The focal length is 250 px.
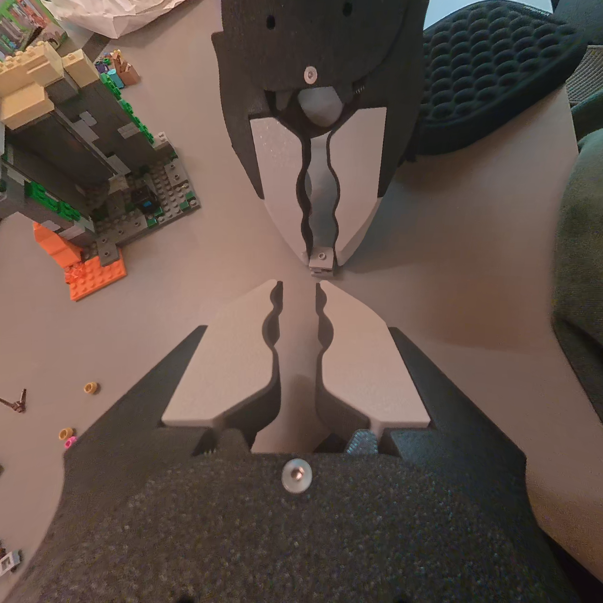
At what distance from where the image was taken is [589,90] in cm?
25.6

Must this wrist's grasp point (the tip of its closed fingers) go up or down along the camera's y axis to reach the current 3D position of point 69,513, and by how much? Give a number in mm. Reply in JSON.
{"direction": "down", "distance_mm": 48}

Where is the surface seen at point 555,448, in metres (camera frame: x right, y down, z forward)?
(0.130, 0.075, 0.129)

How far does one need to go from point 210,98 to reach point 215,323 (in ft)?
1.044

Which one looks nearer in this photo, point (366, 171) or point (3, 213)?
point (366, 171)

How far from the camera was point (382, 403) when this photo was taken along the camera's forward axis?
6.7 centimetres

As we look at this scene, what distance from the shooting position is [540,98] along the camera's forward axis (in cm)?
20.8

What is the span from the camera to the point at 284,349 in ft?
0.562

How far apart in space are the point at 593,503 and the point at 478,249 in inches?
5.65

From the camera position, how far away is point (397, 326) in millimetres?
165

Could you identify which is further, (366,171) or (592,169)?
(592,169)

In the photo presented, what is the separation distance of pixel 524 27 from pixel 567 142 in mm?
116

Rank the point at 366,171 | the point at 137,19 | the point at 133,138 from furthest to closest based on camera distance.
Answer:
the point at 137,19 → the point at 133,138 → the point at 366,171

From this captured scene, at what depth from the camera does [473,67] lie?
0.700ft

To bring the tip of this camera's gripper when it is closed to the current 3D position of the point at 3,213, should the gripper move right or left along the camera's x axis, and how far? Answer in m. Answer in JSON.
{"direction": "left", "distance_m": 0.197}

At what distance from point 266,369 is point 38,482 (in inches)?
8.13

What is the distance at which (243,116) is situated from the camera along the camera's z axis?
0.129 metres

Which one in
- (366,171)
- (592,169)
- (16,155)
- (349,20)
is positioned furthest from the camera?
(16,155)

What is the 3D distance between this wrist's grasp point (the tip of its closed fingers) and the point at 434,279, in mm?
97

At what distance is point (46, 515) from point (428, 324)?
266 mm

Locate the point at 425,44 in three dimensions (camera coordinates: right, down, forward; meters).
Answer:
(0.112, -0.233, 0.229)

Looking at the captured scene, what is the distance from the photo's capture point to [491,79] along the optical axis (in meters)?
0.201

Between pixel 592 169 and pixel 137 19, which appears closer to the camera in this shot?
pixel 592 169

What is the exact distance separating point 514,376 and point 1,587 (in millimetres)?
319

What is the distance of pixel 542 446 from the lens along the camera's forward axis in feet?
0.428

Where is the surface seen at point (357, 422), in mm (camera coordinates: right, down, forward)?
(15, 31, 65)

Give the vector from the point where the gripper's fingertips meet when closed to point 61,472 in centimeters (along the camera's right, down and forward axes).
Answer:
(-15.4, 12.0, 2.0)
